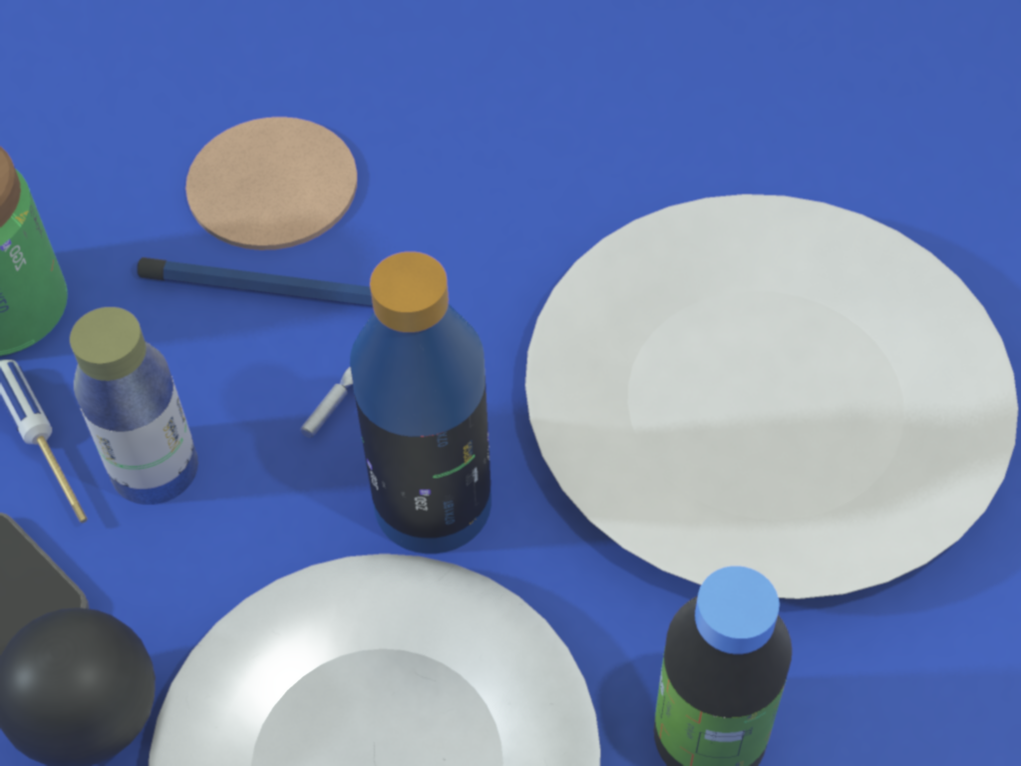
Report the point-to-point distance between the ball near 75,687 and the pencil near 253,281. Roughly 25.7 cm.
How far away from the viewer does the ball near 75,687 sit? About 65.9 cm.
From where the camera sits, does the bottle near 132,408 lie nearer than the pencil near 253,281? Yes
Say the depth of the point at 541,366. Depth: 79.7 cm.
